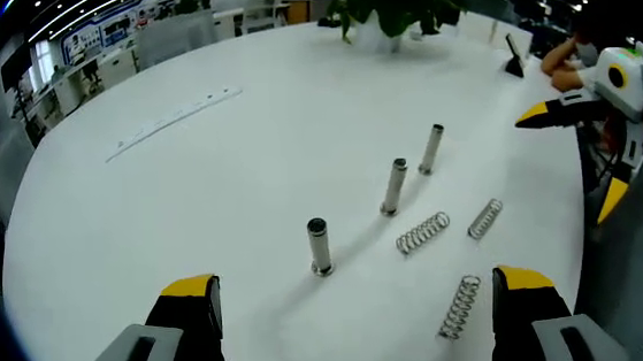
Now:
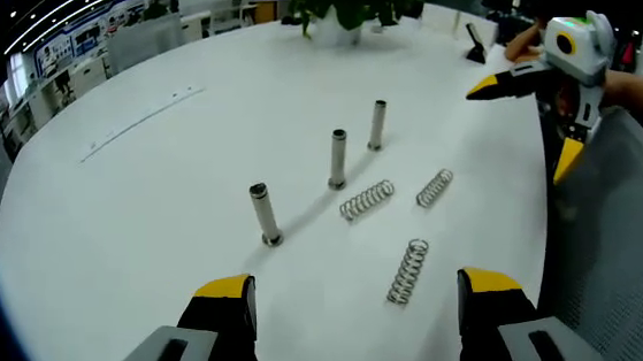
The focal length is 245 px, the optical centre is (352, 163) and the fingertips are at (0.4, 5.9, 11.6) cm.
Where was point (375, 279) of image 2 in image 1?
[428, 314]
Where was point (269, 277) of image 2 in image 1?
[319, 307]
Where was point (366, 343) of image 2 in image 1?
out of view
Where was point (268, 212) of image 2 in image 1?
[324, 247]
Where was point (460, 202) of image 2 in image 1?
[508, 234]
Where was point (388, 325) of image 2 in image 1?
[439, 358]
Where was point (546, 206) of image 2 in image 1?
[583, 238]
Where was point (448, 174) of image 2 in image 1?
[497, 204]
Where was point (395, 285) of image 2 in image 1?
[447, 321]
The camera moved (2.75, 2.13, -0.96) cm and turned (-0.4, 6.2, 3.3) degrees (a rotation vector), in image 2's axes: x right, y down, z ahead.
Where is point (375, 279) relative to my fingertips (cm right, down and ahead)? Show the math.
In image 1: (428, 314)
Lens distortion: too large to triangulate
Estimated depth ≈ 16.3 cm
Right of the camera ≈ 1.6 cm
Down from the camera ≈ 8.5 cm
Offset = (right, down, depth) - fingertips = (1.6, 8.5, 16.3) - (0.4, 5.9, 11.6) = (1.2, 2.6, 4.7) cm
Between the fingers? no
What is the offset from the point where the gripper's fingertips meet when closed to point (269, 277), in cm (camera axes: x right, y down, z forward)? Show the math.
In image 1: (319, 307)
Lens distortion: too large to triangulate
Estimated depth ≈ 15.6 cm
Right of the camera ≈ -6.0 cm
Down from the camera ≈ 8.3 cm
Offset = (right, down, depth) - fingertips = (-6.0, 8.3, 15.6) - (0.4, 5.9, 11.6) = (-6.4, 2.4, 4.0) cm
Between the fingers? no
